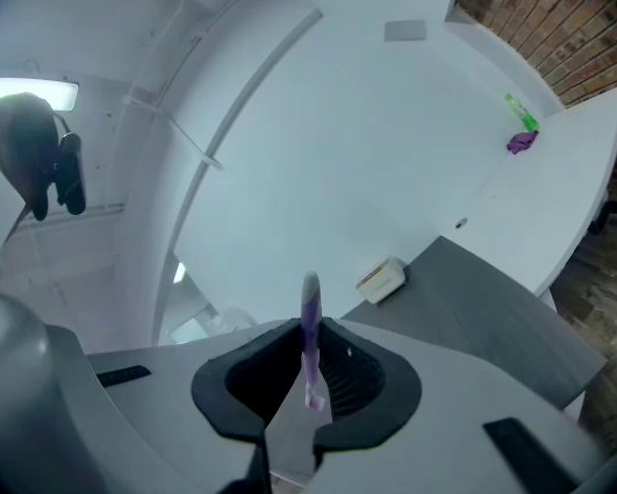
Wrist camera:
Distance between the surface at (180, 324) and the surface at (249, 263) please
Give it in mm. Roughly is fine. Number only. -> 3560
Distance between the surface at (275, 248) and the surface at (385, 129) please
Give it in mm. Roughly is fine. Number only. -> 776
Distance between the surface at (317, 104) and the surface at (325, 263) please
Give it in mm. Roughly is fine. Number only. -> 770
